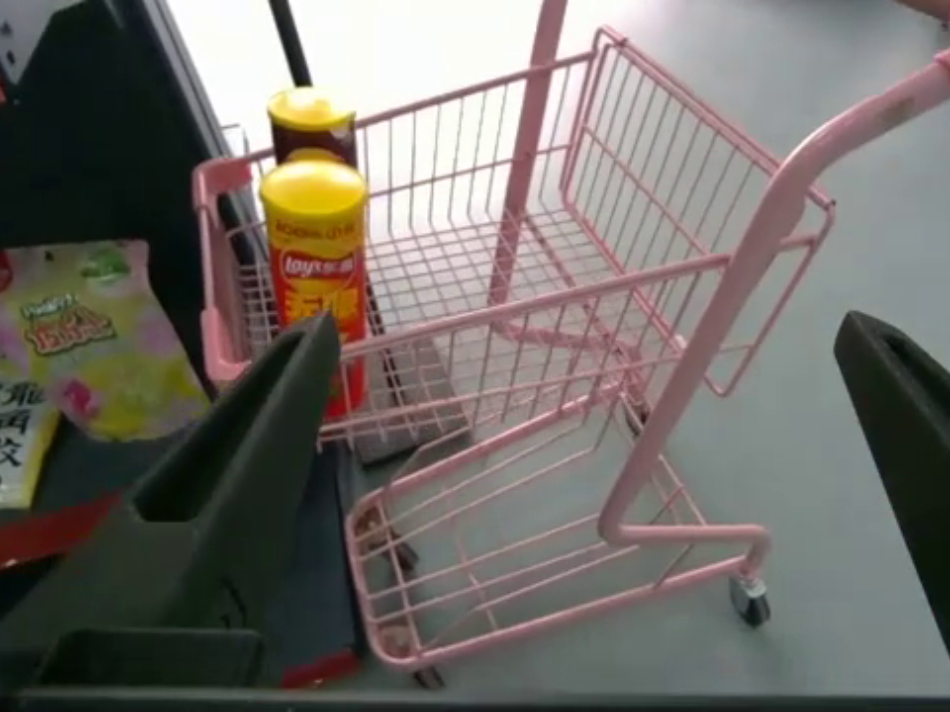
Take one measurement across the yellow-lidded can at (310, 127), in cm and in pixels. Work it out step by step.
Real size ≈ 6.1 cm
Endpoints: (272, 127), (353, 127)
Size in the image = 353 - 272 = 81 px
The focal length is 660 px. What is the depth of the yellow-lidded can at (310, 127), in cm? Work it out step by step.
Depth = focal length · real size / size in the image = 660 · 6.1 / 81 = 49.7 cm
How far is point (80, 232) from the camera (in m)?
0.735
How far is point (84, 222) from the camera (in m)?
0.730
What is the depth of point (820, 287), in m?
1.573
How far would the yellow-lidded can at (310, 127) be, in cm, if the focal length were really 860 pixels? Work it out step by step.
Depth = focal length · real size / size in the image = 860 · 6.1 / 81 = 64.8 cm
